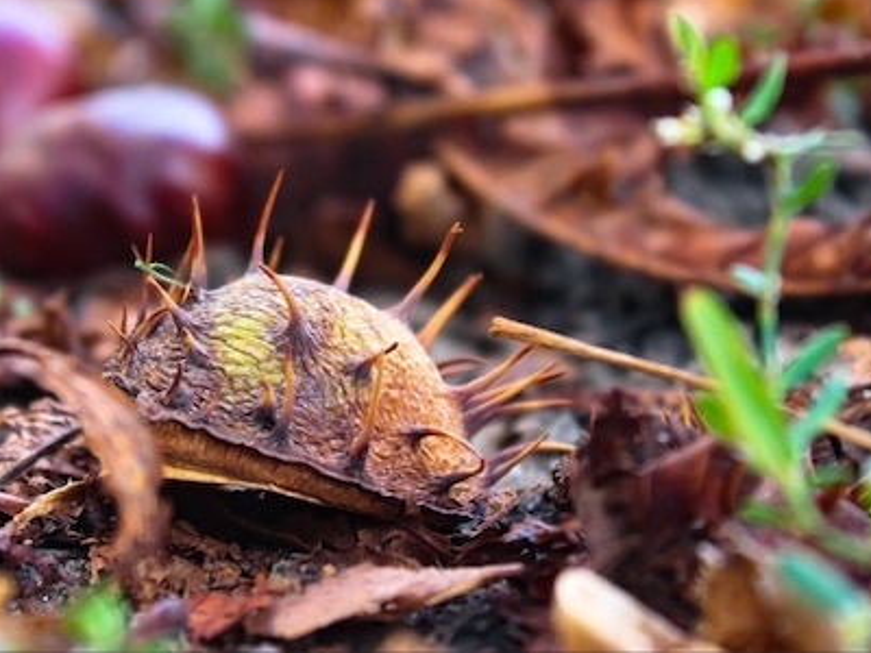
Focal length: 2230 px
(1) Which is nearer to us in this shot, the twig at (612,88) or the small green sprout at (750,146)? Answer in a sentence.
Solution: The small green sprout is in front.
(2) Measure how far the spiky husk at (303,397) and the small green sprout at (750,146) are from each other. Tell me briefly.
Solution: About 5.5 cm.
